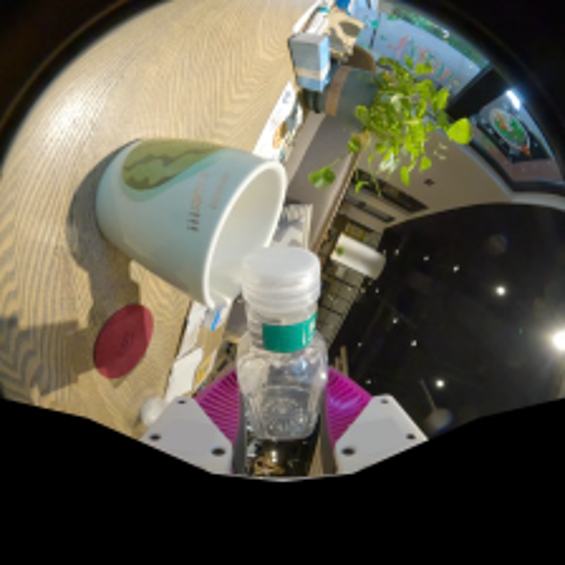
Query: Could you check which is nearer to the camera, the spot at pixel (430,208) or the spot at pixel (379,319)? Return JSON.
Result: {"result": "spot at pixel (430,208)"}
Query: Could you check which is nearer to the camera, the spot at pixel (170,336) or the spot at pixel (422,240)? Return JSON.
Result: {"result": "spot at pixel (170,336)"}
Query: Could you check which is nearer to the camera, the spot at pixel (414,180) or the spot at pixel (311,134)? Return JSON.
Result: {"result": "spot at pixel (311,134)"}
